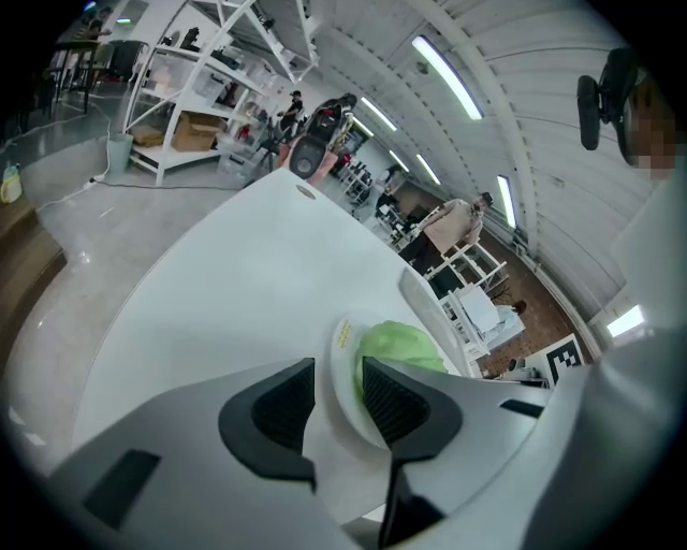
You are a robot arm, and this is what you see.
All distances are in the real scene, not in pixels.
- dist the spot at [367, 200] to the spot at [251, 324]: 3.72 m
- camera range to the spot at [367, 200]: 3.35 m
- excess range of the spot at [399, 174] relative to the spot at [251, 324]: 5.48 m
- estimated 3D distance, the spot at [295, 262] to the spot at [260, 169]: 2.83 m
- the spot at [260, 169] depth from viewpoint: 2.12 m
- farther from viewpoint the spot at [466, 192] vs the spot at [317, 377]: the spot at [466, 192]
- the spot at [295, 262] depth: 0.20 m
